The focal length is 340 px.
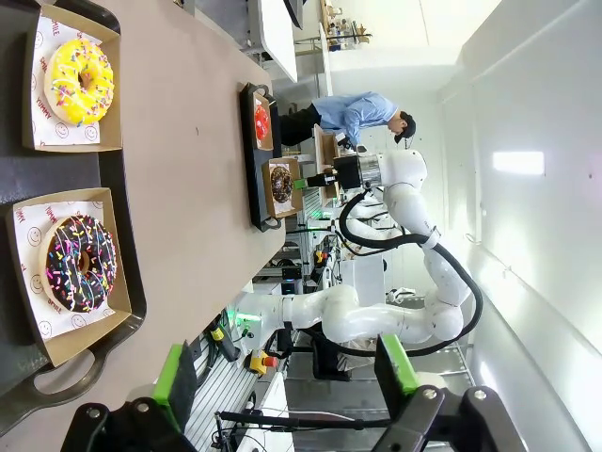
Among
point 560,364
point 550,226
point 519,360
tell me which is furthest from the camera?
point 519,360

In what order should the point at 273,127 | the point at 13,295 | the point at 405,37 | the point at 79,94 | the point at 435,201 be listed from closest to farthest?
the point at 13,295, the point at 79,94, the point at 273,127, the point at 405,37, the point at 435,201

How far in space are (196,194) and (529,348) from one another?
3299mm

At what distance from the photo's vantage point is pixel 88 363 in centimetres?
29.8

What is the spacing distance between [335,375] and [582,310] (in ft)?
8.828

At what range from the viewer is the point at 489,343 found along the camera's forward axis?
3.491 metres

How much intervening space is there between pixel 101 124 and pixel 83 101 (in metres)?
0.066

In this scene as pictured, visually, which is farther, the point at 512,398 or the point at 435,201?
the point at 435,201

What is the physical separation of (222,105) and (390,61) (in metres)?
4.301

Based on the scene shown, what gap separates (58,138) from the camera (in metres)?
0.276

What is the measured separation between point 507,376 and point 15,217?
399.4cm

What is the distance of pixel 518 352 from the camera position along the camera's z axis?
9.104 ft

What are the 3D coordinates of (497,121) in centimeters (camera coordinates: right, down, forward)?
(220.3, -121.6, 313.3)

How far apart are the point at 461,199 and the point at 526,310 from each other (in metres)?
2.095

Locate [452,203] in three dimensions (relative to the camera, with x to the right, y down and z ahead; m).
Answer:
(2.310, -0.421, 4.626)

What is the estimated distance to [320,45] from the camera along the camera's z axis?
4218mm

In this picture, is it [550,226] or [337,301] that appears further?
[550,226]

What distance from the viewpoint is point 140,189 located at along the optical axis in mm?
435

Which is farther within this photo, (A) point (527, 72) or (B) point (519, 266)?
(B) point (519, 266)

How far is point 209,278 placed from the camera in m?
0.632

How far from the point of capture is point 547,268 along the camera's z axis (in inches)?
92.03

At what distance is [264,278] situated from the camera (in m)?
2.940

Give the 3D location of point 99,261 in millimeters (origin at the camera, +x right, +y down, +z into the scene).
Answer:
(-192, 28, 296)
